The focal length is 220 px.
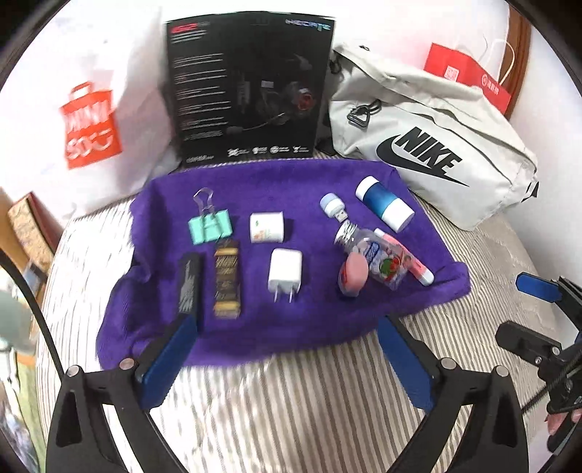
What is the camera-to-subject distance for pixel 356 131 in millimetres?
289

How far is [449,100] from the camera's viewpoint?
209 millimetres

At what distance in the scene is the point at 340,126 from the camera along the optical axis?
29.8 cm

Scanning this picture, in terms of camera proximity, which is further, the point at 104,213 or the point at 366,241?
the point at 104,213

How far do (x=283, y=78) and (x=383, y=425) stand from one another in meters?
0.395

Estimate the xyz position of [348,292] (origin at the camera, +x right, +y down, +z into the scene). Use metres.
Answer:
(0.053, 0.035, 0.189)

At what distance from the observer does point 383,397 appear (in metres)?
0.152

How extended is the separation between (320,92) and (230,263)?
25.7 centimetres

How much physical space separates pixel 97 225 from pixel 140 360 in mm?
286

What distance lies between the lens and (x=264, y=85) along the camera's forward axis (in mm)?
229

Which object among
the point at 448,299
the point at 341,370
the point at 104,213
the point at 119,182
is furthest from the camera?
the point at 104,213

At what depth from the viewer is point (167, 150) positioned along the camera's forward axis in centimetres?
26.7

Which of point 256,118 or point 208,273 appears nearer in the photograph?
point 208,273

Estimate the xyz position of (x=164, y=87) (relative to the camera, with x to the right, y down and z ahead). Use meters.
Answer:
(-0.155, -0.208, 0.191)

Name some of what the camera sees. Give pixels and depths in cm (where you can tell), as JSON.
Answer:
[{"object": "striped bed", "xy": [309, 400], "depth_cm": 15.2}, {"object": "purple towel", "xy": [255, 328]}]

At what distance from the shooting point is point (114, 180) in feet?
0.702

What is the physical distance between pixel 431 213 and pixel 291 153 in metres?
0.244

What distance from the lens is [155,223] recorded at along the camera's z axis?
21.1cm
